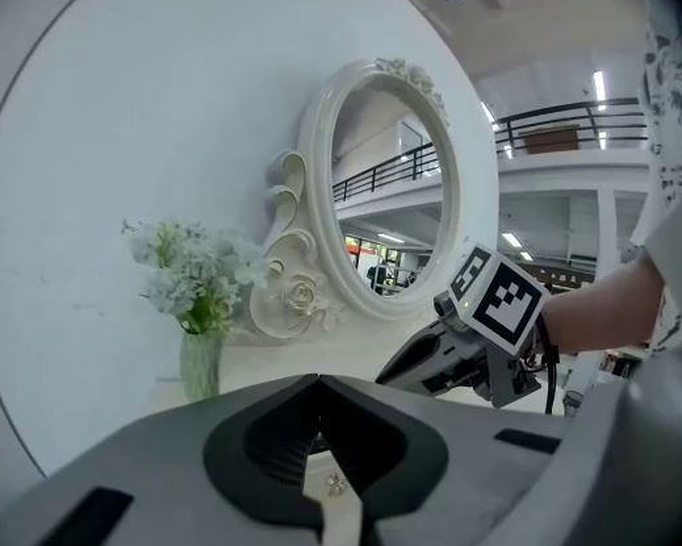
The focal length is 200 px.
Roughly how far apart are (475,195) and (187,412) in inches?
35.45

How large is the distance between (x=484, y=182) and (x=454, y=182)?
34.4cm

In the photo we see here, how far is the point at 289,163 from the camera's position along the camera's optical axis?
28.4 centimetres

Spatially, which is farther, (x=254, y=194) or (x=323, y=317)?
(x=323, y=317)

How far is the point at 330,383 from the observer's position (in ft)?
0.31

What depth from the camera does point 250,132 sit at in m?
0.29

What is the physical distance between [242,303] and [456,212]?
0.64 m

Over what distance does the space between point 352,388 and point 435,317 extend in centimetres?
57.4

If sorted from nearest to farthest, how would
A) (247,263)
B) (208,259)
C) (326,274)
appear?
(208,259)
(247,263)
(326,274)

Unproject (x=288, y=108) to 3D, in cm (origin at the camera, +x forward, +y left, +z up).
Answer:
(31.9, 9.4, 32.4)

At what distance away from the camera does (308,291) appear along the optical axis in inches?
12.54

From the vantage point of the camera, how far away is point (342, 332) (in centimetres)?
39.3

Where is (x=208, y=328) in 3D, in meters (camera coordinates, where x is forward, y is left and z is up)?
(0.192, 0.150, -0.063)

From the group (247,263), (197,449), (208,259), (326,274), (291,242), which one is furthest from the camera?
(326,274)

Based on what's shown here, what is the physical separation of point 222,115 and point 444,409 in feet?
1.49

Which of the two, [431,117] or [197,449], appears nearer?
[197,449]

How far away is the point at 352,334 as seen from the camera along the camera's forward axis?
1.341ft

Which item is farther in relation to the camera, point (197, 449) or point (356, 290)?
point (356, 290)

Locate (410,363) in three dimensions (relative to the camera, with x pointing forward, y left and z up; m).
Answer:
(0.227, -0.087, -0.110)

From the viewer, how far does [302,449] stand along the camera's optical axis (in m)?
0.08

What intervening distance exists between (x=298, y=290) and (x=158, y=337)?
0.851 feet

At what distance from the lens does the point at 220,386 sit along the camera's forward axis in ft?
0.62

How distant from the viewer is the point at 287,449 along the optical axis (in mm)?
69
